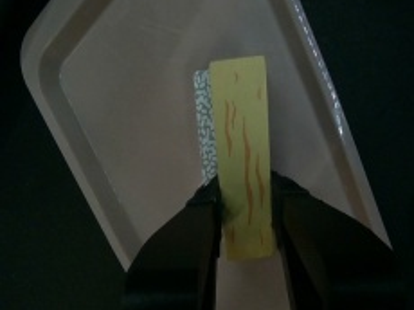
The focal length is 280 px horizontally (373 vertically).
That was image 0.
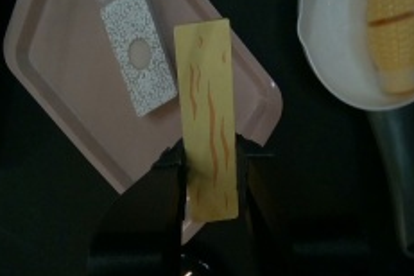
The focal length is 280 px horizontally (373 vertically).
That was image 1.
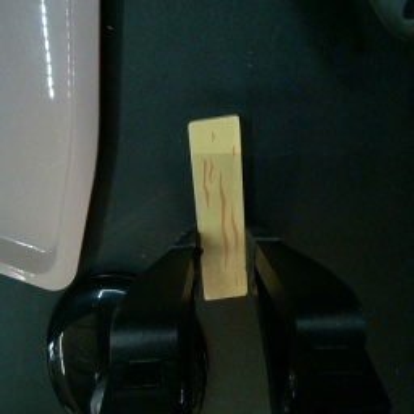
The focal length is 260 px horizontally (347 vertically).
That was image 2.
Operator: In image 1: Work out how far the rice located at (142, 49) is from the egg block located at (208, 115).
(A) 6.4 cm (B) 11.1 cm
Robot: (B) 11.1 cm
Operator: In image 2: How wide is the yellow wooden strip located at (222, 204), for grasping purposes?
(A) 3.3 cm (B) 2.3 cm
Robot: (B) 2.3 cm
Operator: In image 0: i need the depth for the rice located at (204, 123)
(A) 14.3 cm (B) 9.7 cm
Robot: (A) 14.3 cm
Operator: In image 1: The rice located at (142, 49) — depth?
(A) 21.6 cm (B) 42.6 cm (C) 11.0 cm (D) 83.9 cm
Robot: (A) 21.6 cm
